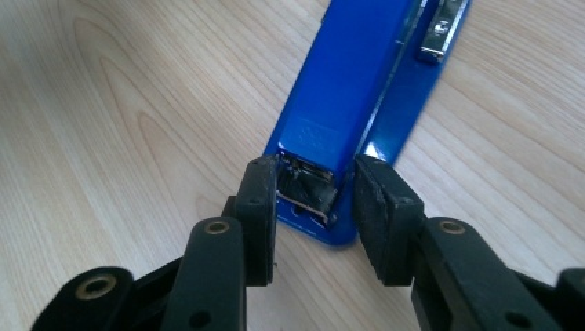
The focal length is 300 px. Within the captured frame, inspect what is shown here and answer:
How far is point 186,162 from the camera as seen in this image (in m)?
0.145

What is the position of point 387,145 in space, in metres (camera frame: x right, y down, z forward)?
(0.039, -0.008, 0.125)

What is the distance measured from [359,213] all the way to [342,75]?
4.5 cm

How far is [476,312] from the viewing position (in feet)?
0.152

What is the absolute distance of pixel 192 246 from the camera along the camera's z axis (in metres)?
0.062

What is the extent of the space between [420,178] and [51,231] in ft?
0.582

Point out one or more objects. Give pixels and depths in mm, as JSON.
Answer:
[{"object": "stapler", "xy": [359, 90], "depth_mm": 96}]

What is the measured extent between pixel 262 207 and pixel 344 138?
1.49 inches

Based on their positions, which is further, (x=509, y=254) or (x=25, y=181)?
(x=25, y=181)

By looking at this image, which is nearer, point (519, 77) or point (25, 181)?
point (519, 77)

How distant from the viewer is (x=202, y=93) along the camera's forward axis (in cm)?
15.3

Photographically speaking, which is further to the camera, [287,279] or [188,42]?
[188,42]

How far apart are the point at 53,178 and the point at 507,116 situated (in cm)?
21.9

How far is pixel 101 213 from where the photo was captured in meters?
0.147

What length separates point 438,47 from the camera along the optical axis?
124 millimetres

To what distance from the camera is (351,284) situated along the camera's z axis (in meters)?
0.116

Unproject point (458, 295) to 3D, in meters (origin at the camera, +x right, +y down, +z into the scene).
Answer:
(0.029, 0.022, 0.051)

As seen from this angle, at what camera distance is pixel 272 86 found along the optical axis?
0.146 m
